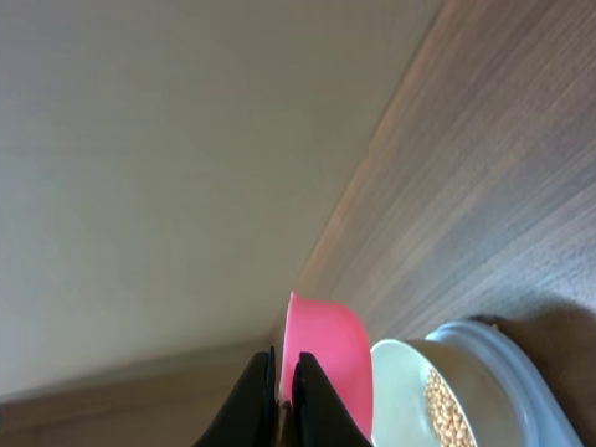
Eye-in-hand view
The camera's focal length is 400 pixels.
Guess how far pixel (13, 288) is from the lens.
Its depth is about 60.5cm.

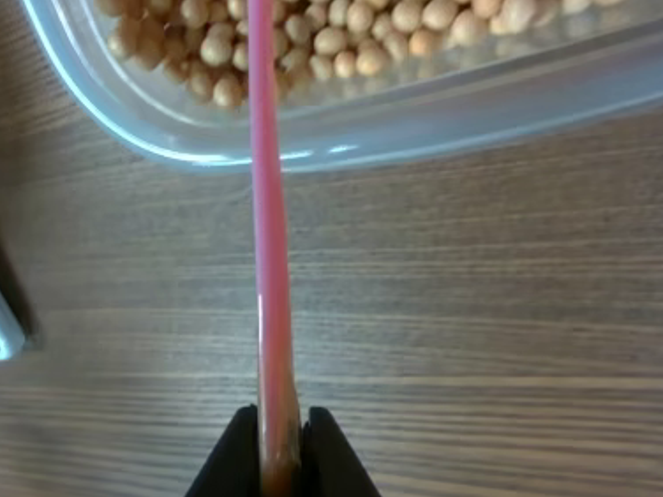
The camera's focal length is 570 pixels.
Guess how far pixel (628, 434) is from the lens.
Its depth is about 19.3cm.

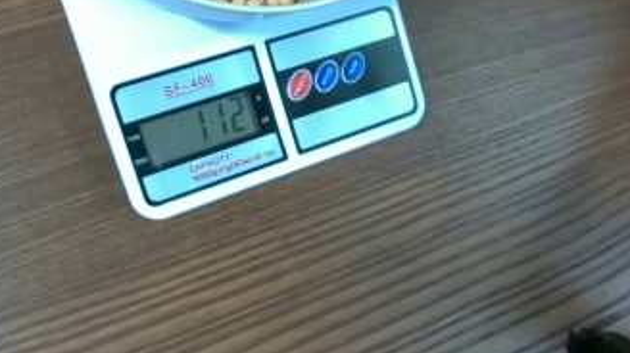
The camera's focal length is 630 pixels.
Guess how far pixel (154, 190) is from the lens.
Its depth is about 27.4cm.

